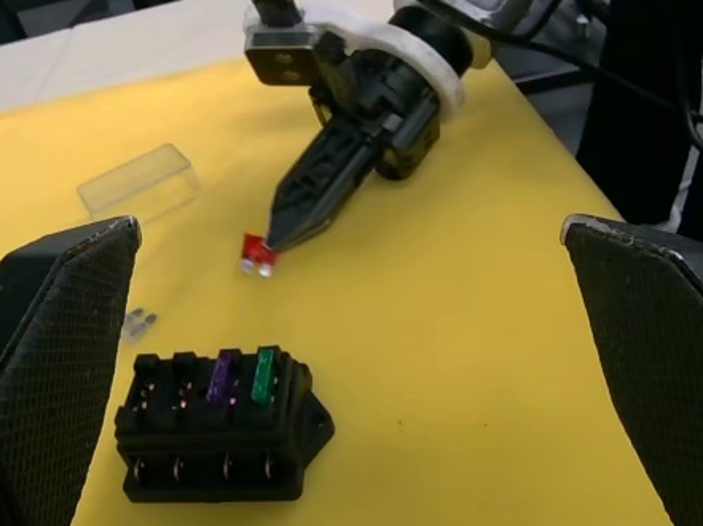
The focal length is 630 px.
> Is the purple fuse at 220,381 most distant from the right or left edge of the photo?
right
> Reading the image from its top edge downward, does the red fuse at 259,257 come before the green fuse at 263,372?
yes
